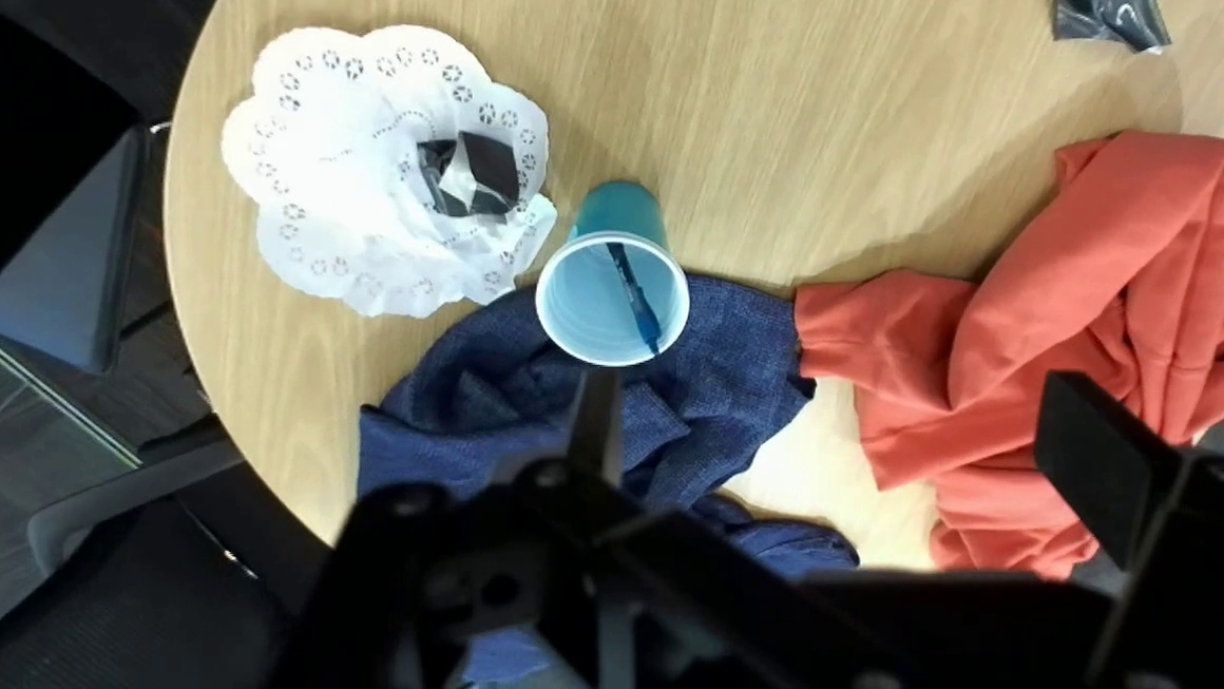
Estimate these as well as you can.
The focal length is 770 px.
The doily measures 0.222 m across.
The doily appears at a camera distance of 0.527 m.
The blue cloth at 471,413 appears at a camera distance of 0.612 m.
